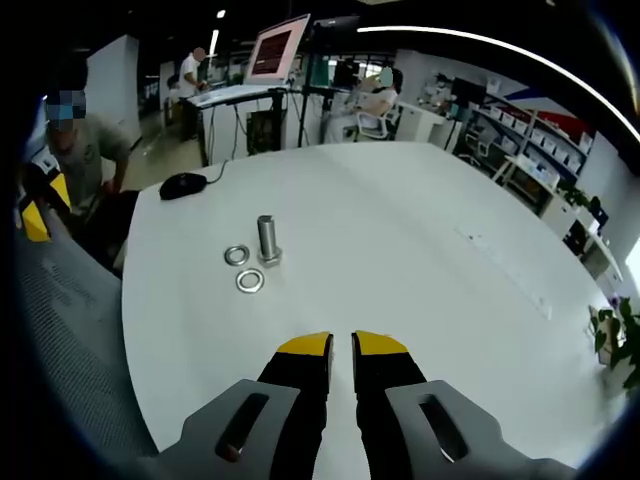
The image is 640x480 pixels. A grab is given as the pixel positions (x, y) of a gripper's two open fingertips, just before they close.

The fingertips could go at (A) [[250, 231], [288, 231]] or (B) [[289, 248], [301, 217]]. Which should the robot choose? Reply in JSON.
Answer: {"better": "A", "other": "misses"}

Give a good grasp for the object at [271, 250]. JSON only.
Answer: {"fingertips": [[250, 240], [283, 237]]}

